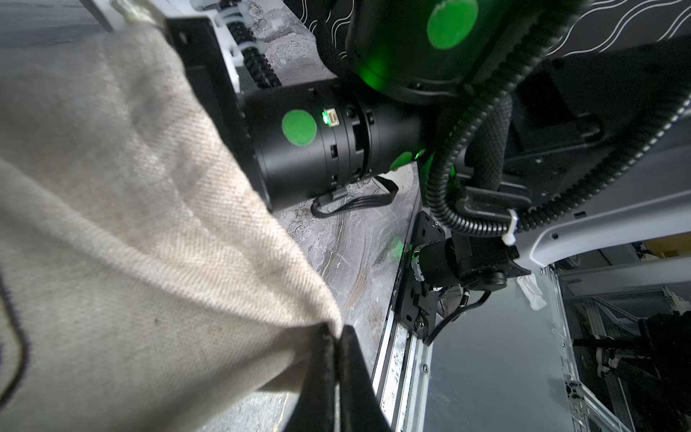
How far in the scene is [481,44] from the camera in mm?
87

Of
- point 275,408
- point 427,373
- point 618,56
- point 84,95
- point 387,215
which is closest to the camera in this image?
point 84,95

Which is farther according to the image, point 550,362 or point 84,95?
point 550,362

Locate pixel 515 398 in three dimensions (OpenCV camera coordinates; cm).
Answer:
(30.1, 31.2, 41.4)

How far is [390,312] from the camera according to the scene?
33.3cm

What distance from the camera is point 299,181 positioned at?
0.360 feet

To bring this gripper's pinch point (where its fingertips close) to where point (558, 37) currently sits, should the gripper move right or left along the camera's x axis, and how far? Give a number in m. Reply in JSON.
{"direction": "right", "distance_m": 0.069}

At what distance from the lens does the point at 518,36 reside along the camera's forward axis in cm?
8.1

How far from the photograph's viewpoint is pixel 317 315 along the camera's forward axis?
95 millimetres

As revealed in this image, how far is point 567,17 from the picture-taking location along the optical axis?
0.239ft

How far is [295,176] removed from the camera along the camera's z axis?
0.351ft

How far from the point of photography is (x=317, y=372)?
0.227 feet

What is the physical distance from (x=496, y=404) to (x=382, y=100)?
488 mm

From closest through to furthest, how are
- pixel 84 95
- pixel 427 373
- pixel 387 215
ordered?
1. pixel 84 95
2. pixel 427 373
3. pixel 387 215

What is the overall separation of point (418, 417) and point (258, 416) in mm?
200

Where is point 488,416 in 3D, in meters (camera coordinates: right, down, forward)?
(0.221, 0.297, 0.361)

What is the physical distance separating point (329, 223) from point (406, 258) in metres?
0.149

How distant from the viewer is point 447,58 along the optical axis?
93mm

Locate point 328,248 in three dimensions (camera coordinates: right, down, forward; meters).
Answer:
(-0.016, 0.054, 0.313)

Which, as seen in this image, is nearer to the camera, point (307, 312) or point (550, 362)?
point (307, 312)

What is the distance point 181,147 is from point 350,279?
27.6cm

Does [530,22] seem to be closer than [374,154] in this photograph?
Yes

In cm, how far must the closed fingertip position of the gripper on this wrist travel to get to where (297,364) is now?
2.0

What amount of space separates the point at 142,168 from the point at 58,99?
2.4 cm

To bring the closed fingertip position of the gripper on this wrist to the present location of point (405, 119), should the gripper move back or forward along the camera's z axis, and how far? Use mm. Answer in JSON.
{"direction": "forward", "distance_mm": 27}

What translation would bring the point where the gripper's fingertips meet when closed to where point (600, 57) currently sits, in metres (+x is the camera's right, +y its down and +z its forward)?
(0.128, -0.118, 0.023)

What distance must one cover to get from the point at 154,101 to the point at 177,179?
2.0 cm
